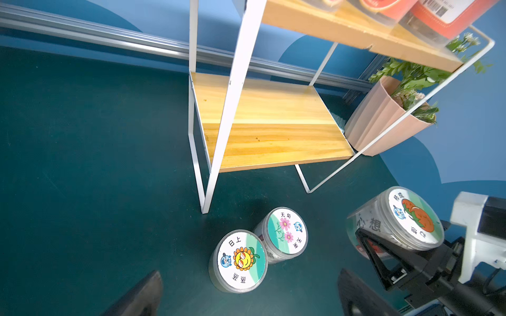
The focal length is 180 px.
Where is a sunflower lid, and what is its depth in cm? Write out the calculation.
Pixel: (241, 255)
Edge pixels: (218, 261), (265, 259)
Size in the image = √((265 - 218)² + (261 - 259)²) = 47 px
Physical size ≈ 7.1 cm
Depth = focal length × physical size / size in the image = 180 × 7.1 / 47 = 27.2 cm
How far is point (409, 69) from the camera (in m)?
0.494
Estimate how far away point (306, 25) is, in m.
0.122
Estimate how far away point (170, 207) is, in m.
0.342
